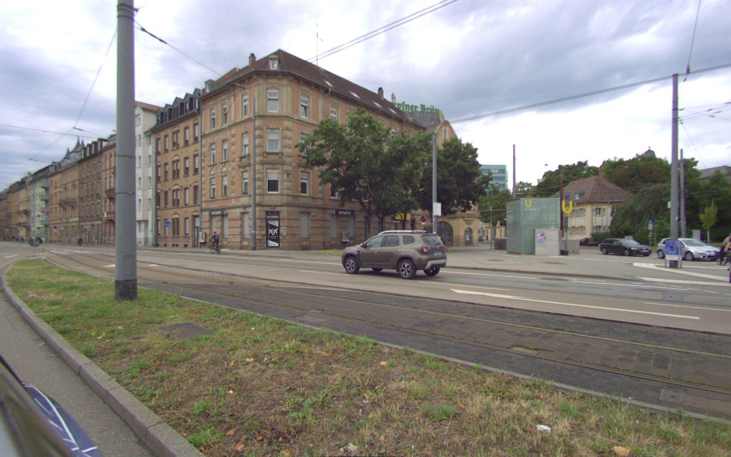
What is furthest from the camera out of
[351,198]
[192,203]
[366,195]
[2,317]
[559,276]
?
[192,203]

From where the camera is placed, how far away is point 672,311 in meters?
7.43

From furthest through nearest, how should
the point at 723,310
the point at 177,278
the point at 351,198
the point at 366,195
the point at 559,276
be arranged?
the point at 366,195, the point at 351,198, the point at 559,276, the point at 177,278, the point at 723,310

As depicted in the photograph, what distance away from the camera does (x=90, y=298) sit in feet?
28.5

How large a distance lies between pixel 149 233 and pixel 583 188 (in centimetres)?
7504

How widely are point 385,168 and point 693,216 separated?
159ft

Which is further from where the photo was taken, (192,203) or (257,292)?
(192,203)

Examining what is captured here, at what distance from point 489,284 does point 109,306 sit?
1011 cm

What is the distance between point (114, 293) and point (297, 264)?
39.5 ft

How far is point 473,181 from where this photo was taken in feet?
138

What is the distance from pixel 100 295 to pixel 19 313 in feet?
6.10

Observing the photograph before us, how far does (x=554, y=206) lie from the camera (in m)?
27.8

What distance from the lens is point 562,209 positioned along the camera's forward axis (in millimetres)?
32454

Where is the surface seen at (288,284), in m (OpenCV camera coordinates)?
(-2.19, 1.71, 11.74)

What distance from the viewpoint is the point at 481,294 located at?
31.6 feet

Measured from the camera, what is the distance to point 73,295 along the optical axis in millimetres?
8765

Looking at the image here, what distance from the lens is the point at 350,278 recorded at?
1340 cm

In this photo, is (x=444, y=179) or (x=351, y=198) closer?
(x=351, y=198)

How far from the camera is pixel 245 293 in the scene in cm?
990

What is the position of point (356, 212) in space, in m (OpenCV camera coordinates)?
(-0.41, -1.55, 40.83)

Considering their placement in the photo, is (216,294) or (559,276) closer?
(216,294)

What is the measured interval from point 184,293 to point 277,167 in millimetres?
24888

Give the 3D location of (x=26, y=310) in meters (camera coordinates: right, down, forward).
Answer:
(-6.29, 1.52, 7.16)
